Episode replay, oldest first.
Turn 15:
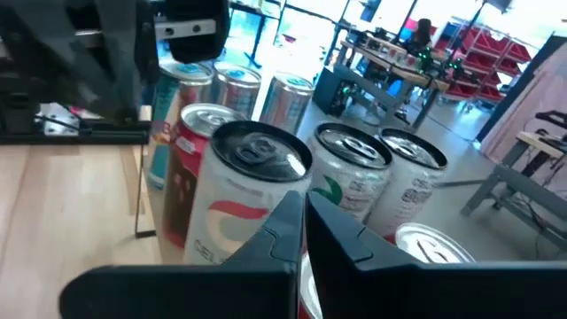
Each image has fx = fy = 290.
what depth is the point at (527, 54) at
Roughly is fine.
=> 4.0 m
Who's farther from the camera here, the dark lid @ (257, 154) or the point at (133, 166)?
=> the point at (133, 166)
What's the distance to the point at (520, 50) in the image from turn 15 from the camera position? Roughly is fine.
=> 4.0 m
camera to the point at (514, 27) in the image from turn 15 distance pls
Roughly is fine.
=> 3.9 m
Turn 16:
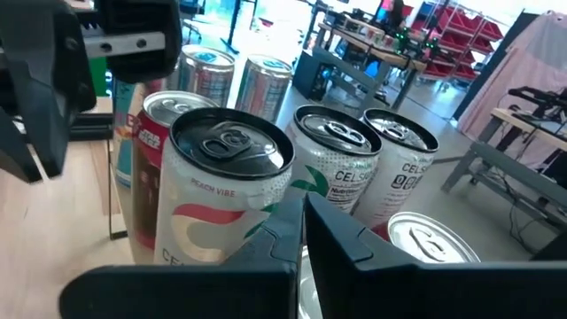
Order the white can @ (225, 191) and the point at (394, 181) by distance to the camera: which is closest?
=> the white can @ (225, 191)
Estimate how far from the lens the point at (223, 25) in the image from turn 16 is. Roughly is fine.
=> 4.2 m
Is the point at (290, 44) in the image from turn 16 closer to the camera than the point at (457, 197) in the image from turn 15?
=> no
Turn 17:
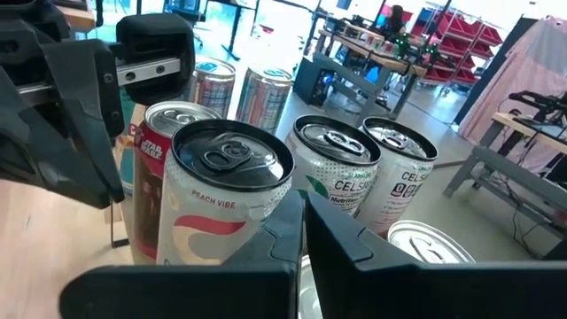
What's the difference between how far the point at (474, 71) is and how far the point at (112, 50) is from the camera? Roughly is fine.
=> 4.4 m
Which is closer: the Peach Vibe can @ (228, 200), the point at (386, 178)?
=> the Peach Vibe can @ (228, 200)
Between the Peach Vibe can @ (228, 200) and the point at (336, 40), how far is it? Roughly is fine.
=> 3.6 m
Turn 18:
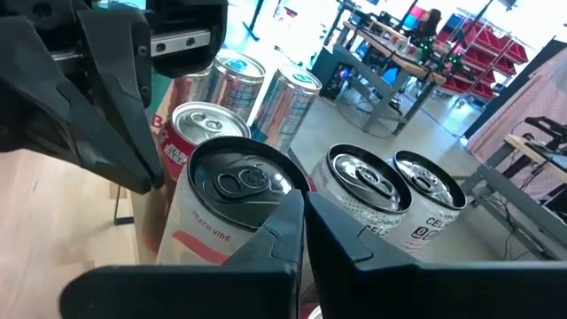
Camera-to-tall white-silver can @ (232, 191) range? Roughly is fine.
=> 0.1 m
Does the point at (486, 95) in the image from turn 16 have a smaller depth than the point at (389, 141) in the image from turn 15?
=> no
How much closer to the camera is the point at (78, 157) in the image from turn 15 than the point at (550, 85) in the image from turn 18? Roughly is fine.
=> 2.6 m
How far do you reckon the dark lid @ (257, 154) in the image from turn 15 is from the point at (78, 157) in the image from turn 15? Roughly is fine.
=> 0.5 m
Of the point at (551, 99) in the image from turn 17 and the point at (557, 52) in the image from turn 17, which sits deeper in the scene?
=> the point at (557, 52) in the image from turn 17
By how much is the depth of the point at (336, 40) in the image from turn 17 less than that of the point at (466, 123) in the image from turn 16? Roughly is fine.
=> 0.6 m
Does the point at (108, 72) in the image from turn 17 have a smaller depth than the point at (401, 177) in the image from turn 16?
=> yes
